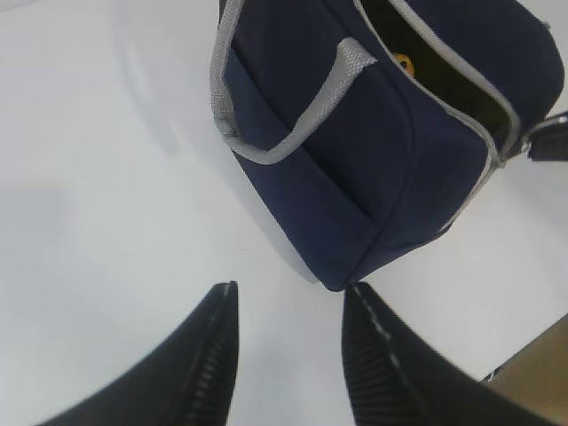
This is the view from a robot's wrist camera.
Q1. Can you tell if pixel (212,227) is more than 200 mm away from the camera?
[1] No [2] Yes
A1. 2

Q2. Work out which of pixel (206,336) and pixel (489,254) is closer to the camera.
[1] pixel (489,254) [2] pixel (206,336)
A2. 2

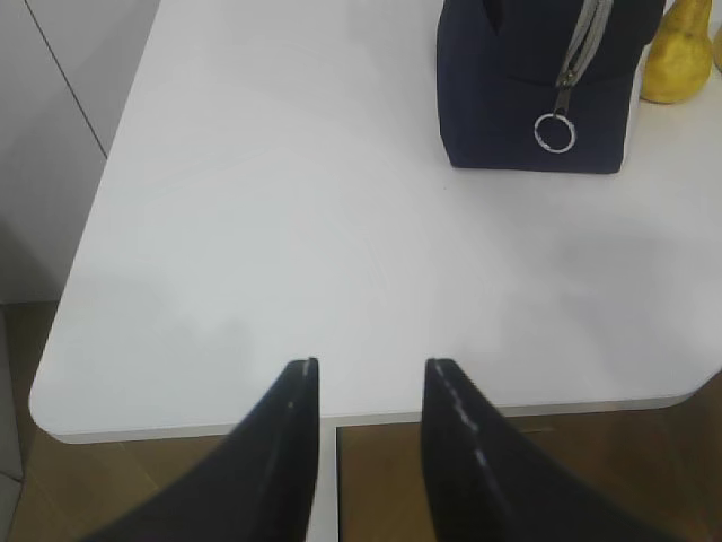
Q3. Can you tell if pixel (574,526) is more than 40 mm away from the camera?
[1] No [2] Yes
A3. 2

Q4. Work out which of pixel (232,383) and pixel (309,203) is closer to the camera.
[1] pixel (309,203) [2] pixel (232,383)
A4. 2

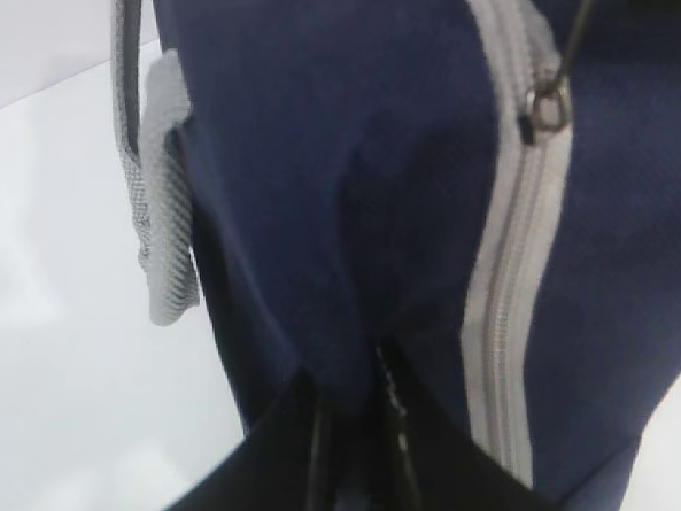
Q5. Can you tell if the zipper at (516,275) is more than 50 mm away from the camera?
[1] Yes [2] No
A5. 1

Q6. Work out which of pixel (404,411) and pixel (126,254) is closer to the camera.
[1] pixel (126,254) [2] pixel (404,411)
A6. 2

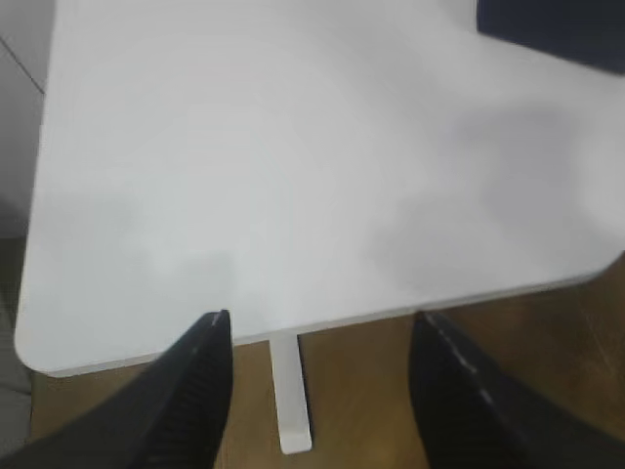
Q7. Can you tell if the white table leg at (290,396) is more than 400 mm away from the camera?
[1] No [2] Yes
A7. 2

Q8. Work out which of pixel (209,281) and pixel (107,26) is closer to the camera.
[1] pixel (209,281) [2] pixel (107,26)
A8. 1

